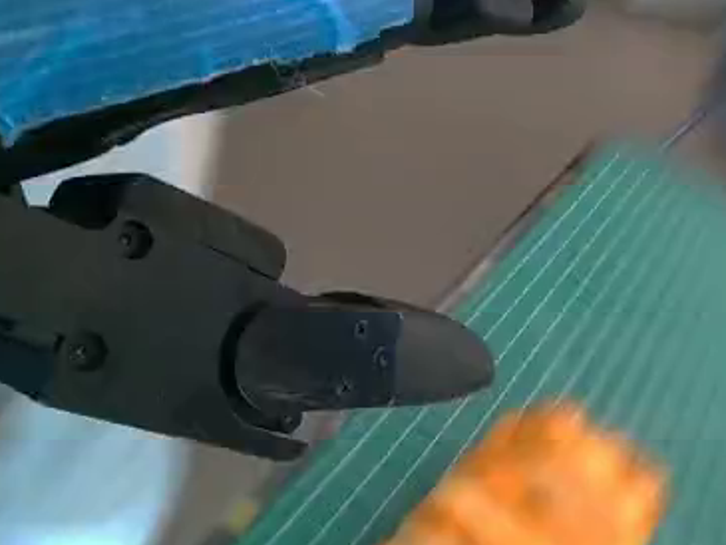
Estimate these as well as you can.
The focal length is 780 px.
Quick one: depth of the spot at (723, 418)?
The distance from the camera to the spot at (723, 418) is 315 mm.
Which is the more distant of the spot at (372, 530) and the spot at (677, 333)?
Of the pair the spot at (372, 530) and the spot at (677, 333), the one farther out is the spot at (677, 333).
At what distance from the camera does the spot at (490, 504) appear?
The camera depth at the spot at (490, 504) is 205 mm.
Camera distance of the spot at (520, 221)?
Along the camera's viewing axis, the spot at (520, 221) is 389 mm out.
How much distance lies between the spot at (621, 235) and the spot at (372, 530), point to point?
The actual distance between the spot at (621, 235) and the spot at (372, 530) is close to 225 mm.
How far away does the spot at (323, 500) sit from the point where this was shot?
The photo places the spot at (323, 500) at a depth of 249 mm.
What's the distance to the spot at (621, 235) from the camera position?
The spot at (621, 235) appears at a camera distance of 397 mm.
